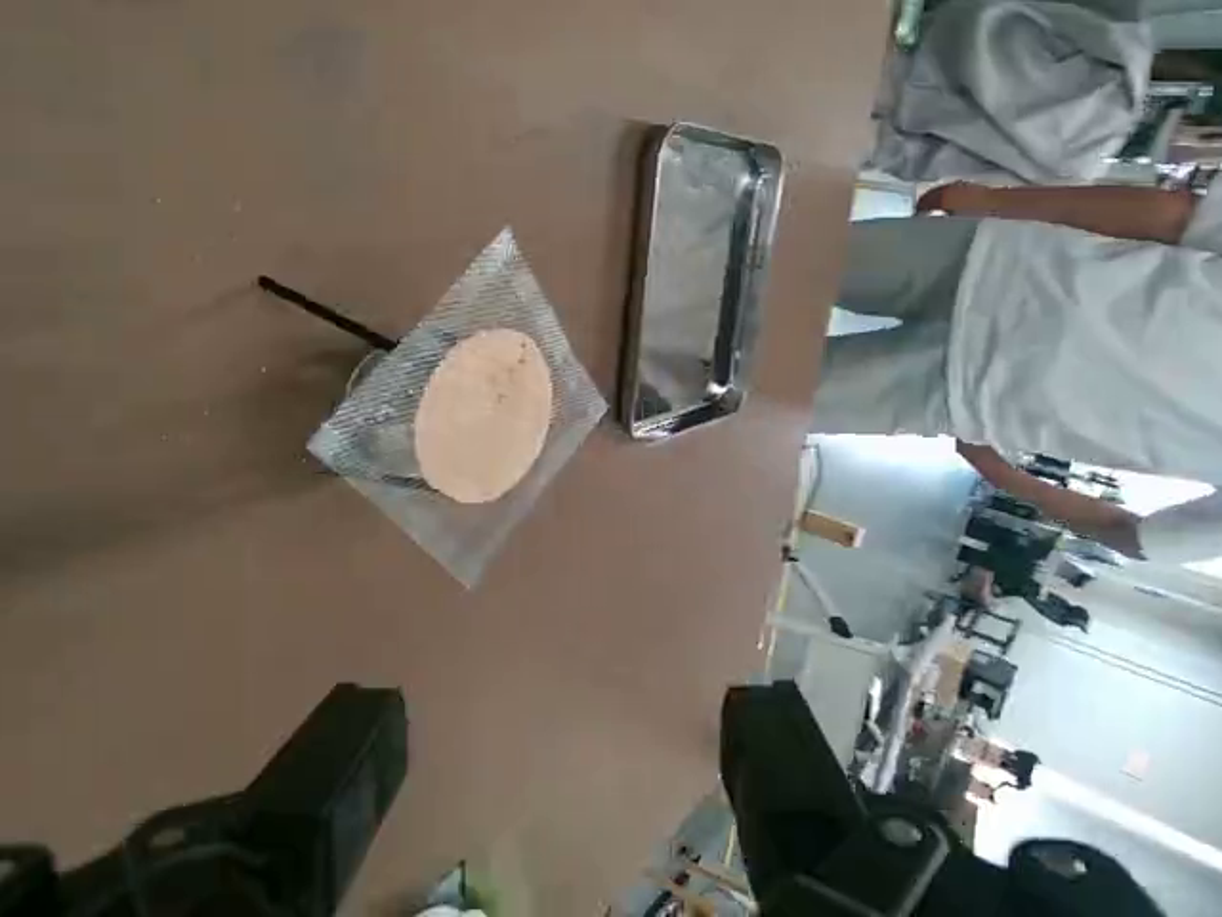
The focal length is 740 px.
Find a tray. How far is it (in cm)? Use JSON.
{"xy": [703, 276], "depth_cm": 68.4}
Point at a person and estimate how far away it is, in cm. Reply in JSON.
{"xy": [1068, 287], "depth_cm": 109.3}
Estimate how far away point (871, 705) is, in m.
2.650
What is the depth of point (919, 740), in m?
2.719
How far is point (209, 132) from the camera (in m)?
0.327
